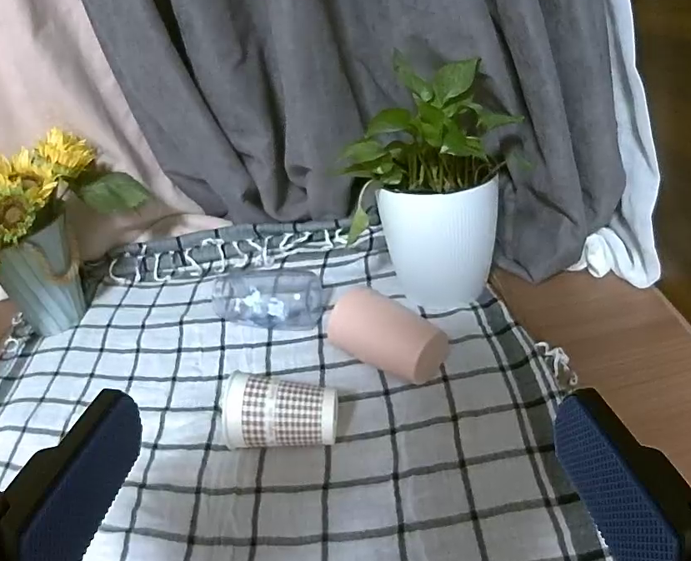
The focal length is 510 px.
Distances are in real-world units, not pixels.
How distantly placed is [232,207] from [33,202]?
293 mm

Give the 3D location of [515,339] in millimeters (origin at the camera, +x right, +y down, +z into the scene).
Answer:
(178, 64, 516)

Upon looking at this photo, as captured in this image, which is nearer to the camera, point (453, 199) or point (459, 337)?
point (453, 199)

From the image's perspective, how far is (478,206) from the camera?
0.519 metres

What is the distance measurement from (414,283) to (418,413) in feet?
0.579

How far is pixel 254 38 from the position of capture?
0.614 metres

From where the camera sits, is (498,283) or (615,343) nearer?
(615,343)

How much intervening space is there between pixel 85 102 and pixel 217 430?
0.498 m

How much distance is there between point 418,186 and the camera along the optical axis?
54.1 centimetres

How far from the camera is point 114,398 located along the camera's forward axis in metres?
0.098

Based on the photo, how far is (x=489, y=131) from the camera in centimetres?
57.6

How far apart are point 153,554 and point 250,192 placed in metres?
0.507

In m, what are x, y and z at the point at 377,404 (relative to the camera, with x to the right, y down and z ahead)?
(0.030, 0.120, 0.482)

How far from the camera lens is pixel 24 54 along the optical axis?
1.862 ft

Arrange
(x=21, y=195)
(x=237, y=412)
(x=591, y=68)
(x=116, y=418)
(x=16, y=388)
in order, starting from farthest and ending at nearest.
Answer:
(x=16, y=388), (x=21, y=195), (x=591, y=68), (x=237, y=412), (x=116, y=418)

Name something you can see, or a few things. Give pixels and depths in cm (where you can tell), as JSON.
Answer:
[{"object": "clear plastic cup", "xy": [266, 300]}, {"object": "pink cup", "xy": [387, 335], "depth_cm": 48.4}, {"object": "white plant pot", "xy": [439, 242], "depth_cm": 53.5}, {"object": "sunflower vase", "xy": [43, 283], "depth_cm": 61.6}, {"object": "brown-checked paper cup", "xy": [278, 410], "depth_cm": 41.9}, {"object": "wooden table", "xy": [631, 367], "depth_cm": 46.1}]

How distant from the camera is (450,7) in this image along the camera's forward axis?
0.510 m

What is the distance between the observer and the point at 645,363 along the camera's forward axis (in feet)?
1.506
